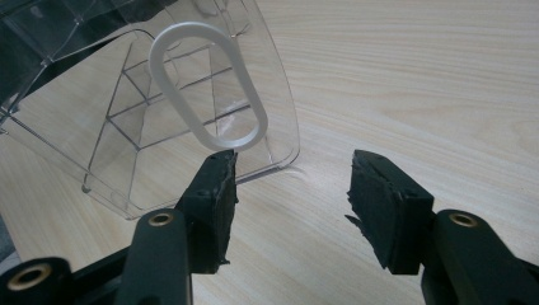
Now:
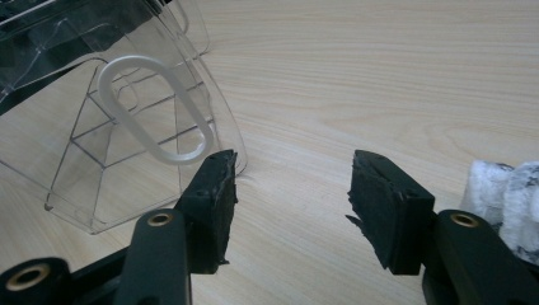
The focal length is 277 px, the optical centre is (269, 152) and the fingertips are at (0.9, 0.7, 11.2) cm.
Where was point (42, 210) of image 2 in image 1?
[79, 191]
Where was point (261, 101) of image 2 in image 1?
[309, 85]
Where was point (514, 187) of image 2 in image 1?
out of view
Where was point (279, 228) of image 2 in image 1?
[327, 224]
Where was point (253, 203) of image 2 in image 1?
[303, 199]
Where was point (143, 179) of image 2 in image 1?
[179, 164]
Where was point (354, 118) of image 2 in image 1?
[420, 110]
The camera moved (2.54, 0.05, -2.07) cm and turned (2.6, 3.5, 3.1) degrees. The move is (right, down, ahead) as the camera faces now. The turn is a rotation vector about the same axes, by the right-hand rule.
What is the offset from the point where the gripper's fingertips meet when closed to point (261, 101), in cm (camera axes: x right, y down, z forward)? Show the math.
Same point in image 1: (309, 85)
Lens distortion: small
Corrected for the turn = (309, 85) rotated by (-2.6, -3.5, -3.1) degrees = (288, 97)
Parallax in x = 288 - 261 = 27 px
Pixels from centre = 288 - 269 = 19 px
Depth = (focal length * move right - pixels from centre * move ahead) / parallax = (277 * 2.54 - 19 * (-2.07)) / 27 = (703.58 - (-39.33)) / 27 = 742.91 / 27 = 27.5 cm
Right of the camera = (x - centre x) * depth / focal length = (261 - 269) * 27.5 / 277 = -0.8 cm
Down from the camera = (y - centre y) * depth / focal length = (101 - 152) * 27.5 / 277 = -5.1 cm
From the fingertips = (right, down, depth) - fingertips = (-0.8, -5.1, 27.5) - (0.9, 0.7, 11.2) = (-1.7, -5.8, 16.3) cm
Would the fingertips close on that exact spot? no
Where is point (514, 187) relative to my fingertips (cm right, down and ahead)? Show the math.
Same point in image 1: out of view, so can't triangulate
Estimated depth: about 9.3 cm
Right of the camera = (x - centre x) * depth / focal length = (514 - 269) * 9.3 / 277 = 8.2 cm
Down from the camera = (y - centre y) * depth / focal length = (187 - 152) * 9.3 / 277 = 1.2 cm
From the fingertips = (right, down, depth) - fingertips = (8.2, 1.2, 9.3) - (0.9, 0.7, 11.2) = (7.3, 0.5, -1.9) cm
Would the fingertips close on that exact spot? no
